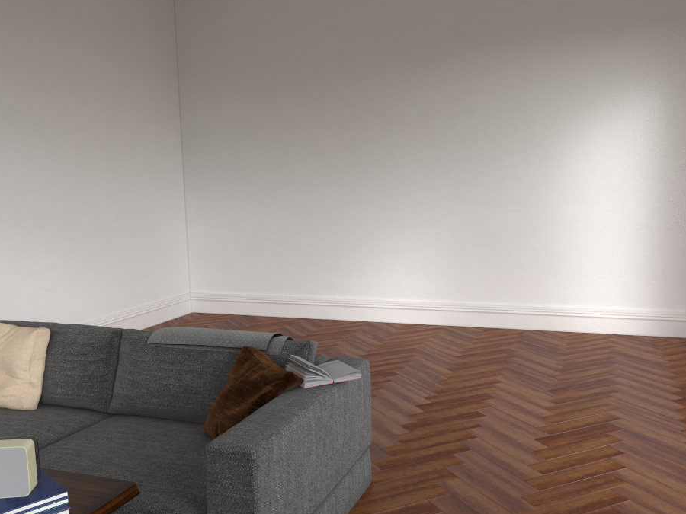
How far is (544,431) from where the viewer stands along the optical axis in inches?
160

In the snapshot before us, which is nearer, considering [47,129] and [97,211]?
[47,129]

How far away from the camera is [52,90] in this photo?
19.9 feet

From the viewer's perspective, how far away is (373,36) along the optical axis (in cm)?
699

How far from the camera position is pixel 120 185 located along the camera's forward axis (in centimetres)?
695

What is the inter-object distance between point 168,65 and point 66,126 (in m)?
1.83

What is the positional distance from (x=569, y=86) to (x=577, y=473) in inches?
161

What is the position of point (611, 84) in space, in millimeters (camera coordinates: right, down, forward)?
(2486, -1593, 6247)

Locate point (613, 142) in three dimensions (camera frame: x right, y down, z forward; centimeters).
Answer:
(253, -107, 629)

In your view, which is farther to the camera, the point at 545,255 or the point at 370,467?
the point at 545,255

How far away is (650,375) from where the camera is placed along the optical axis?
5.13 m

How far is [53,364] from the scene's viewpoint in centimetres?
363

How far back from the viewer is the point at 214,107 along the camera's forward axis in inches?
305

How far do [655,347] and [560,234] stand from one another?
4.47 feet

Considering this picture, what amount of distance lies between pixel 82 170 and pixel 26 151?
2.23 ft

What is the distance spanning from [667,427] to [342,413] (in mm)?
2242

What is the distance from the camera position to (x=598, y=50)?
6.25 metres

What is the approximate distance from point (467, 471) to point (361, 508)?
67 centimetres

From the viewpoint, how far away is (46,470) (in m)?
1.89

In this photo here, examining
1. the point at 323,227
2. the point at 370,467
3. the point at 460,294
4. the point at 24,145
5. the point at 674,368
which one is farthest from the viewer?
the point at 323,227

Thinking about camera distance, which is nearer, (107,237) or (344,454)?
(344,454)

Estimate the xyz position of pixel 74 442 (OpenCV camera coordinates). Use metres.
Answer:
(-1.22, 0.84, 3.06)

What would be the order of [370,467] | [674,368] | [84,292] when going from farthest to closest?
1. [84,292]
2. [674,368]
3. [370,467]
